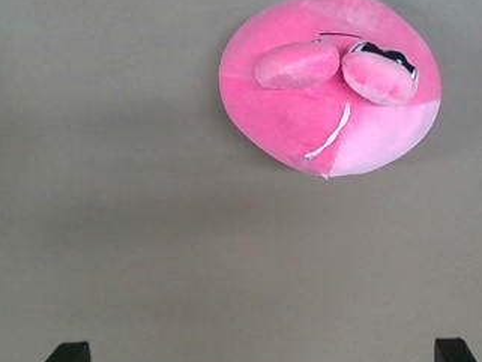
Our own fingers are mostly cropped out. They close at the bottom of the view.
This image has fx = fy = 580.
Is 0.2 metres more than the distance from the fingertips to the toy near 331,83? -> no
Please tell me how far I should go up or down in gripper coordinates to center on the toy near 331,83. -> up: 0.069 metres
